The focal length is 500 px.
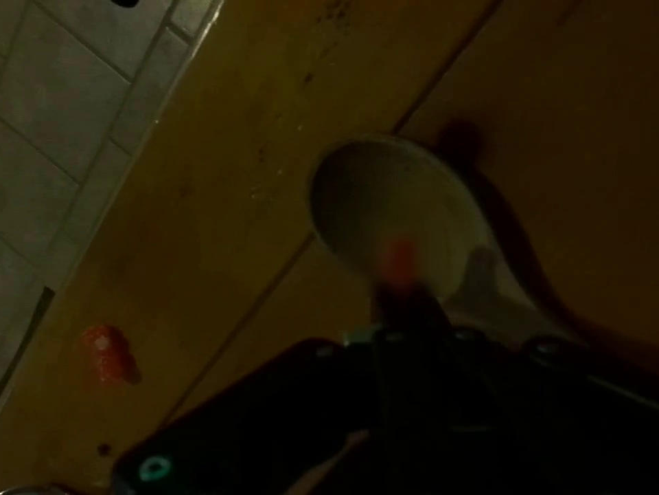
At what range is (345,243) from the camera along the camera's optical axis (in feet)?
0.64

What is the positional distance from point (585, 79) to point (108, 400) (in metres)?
0.26

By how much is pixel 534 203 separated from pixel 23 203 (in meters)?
1.26

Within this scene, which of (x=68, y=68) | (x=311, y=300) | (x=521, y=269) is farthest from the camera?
(x=68, y=68)

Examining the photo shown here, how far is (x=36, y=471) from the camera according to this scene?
0.30 metres

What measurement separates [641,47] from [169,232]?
0.616 feet

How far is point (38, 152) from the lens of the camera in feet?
3.62

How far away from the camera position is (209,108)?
200mm

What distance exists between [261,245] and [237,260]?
0.047 feet

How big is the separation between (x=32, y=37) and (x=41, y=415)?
3.271ft

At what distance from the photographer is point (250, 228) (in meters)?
0.21

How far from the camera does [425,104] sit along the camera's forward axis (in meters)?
0.18

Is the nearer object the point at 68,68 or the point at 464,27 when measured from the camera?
the point at 464,27

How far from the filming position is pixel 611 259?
18.3 centimetres

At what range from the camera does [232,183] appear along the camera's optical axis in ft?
0.68

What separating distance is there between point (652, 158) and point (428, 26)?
86 millimetres

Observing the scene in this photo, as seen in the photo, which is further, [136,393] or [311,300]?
[136,393]

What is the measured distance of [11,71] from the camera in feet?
3.44

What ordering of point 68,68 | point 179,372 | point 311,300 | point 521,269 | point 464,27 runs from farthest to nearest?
point 68,68
point 179,372
point 311,300
point 521,269
point 464,27

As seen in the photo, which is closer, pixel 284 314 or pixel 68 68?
pixel 284 314

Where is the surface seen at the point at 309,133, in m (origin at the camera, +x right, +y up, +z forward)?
(-0.008, 0.044, 0.193)

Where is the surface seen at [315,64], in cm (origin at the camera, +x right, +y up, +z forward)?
(-0.5, 6.7, 18.5)

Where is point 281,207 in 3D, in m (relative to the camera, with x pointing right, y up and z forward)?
(-0.020, 0.016, 0.206)
